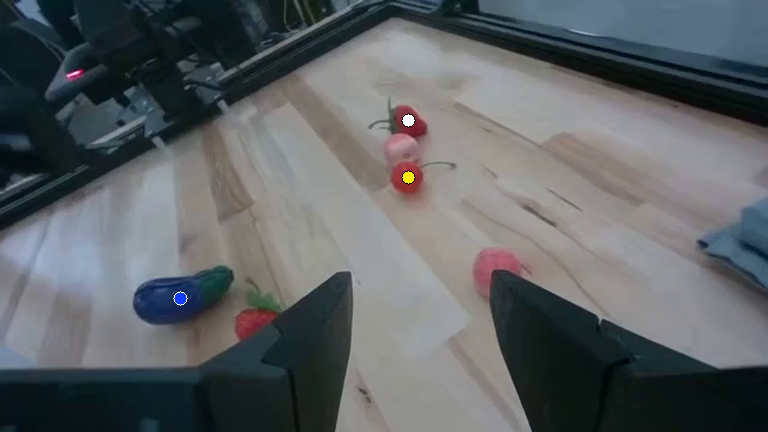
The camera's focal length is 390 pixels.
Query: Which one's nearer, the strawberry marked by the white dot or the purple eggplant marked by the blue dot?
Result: The purple eggplant.
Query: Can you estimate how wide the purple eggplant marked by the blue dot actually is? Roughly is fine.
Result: 3 cm.
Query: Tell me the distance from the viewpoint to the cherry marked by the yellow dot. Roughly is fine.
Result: 30 cm.
